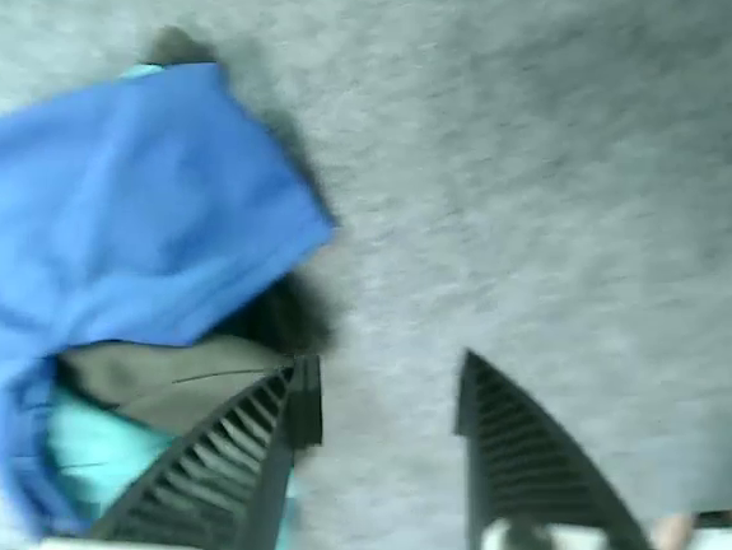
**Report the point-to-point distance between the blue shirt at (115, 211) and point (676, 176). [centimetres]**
21.9 cm

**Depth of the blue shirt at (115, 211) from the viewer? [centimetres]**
22.9 cm

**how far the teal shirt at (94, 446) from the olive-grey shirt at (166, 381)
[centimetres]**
3.7 cm

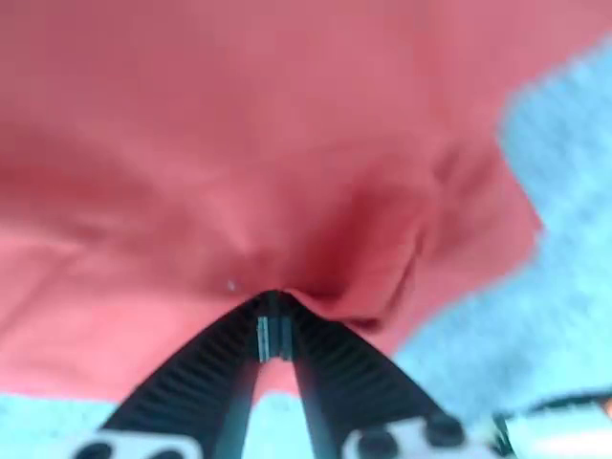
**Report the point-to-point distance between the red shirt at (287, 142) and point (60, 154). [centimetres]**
4.8 cm

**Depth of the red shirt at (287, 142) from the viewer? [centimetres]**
9.8 cm

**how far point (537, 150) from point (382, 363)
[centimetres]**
7.5 cm

